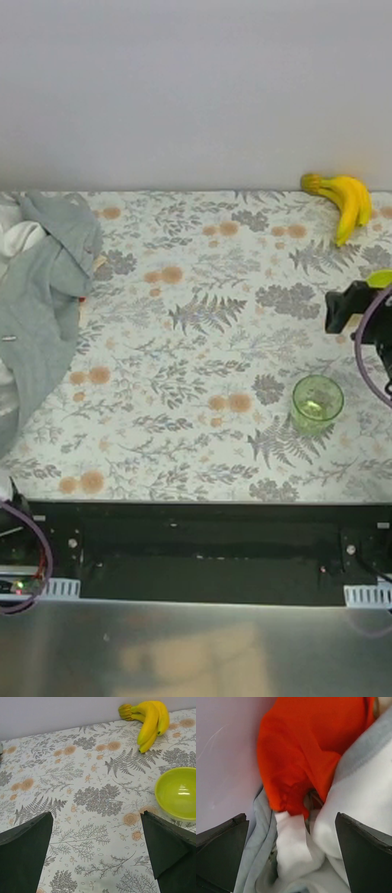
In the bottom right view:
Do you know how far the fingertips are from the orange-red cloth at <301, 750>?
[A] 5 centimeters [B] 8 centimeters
[B]
